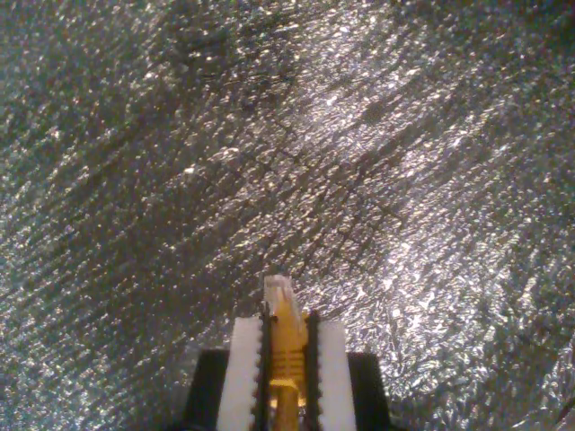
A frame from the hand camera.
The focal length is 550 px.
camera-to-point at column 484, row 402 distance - 257 mm.
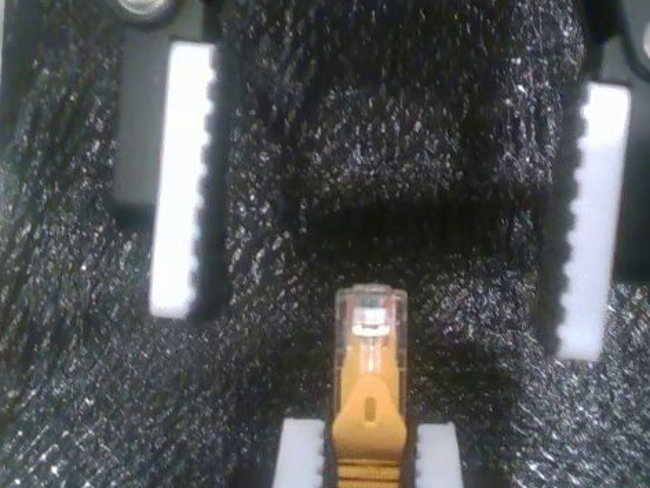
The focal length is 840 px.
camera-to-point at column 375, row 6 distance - 433 mm.
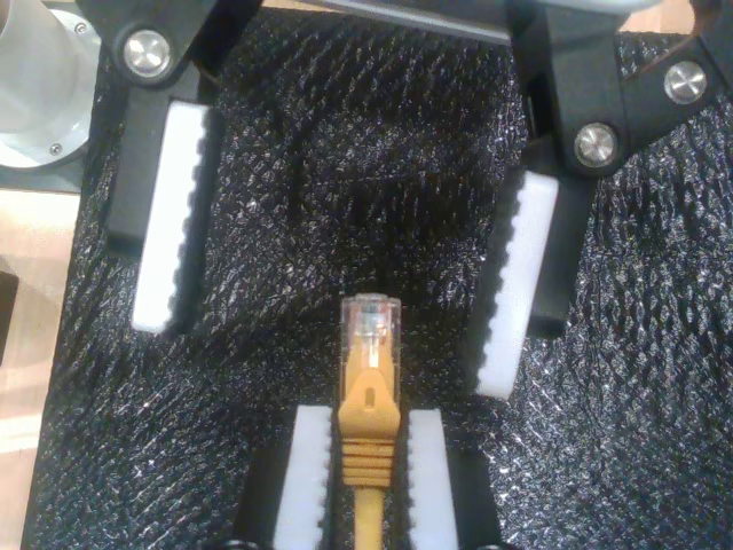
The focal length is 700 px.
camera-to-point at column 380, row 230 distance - 397 mm.
